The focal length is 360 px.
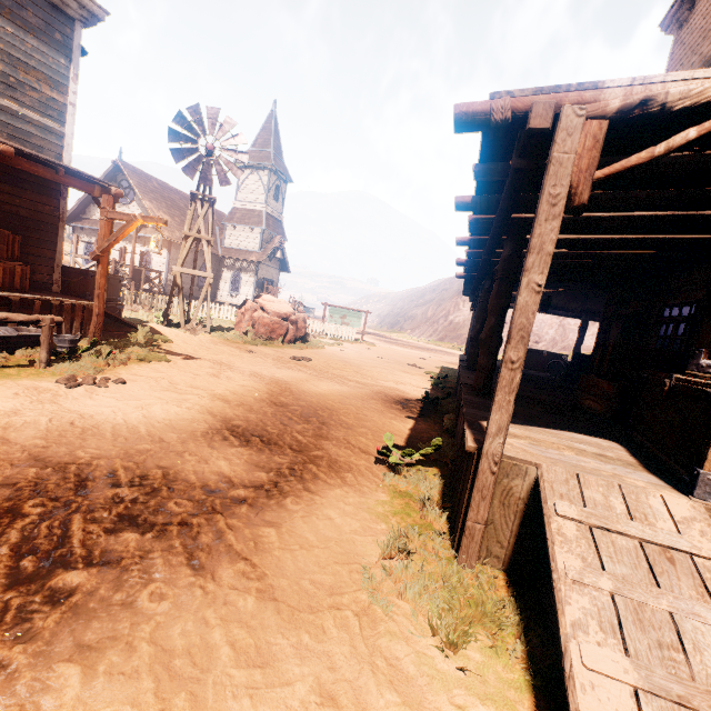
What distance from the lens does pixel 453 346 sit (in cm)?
4369

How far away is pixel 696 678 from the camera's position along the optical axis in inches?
65.4

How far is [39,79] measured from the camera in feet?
27.2

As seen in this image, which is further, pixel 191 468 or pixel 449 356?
pixel 449 356

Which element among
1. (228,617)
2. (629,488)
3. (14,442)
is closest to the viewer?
(228,617)

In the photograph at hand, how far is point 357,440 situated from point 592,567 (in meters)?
3.58

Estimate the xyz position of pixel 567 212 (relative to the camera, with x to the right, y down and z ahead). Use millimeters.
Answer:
(1519, -1024, 2551)

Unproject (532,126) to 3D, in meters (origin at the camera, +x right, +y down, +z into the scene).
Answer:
(1.28, -1.66, 2.57)

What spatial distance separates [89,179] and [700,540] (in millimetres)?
11870

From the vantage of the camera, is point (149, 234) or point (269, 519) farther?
point (149, 234)

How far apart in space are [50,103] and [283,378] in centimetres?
864

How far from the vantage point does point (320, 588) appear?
95.4 inches

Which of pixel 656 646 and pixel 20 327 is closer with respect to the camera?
pixel 656 646

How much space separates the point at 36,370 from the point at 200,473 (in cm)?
442

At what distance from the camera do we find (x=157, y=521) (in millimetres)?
2797

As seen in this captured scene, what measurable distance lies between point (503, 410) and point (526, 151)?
6.84 ft

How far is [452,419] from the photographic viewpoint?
746cm

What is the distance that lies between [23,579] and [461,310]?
5337cm

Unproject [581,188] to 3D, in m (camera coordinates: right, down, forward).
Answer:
(1.57, -1.16, 2.47)

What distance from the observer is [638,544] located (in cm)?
225

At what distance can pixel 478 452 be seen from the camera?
2.91m

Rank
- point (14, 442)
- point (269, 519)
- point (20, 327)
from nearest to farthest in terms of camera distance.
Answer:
point (269, 519), point (14, 442), point (20, 327)

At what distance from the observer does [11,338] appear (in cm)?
643
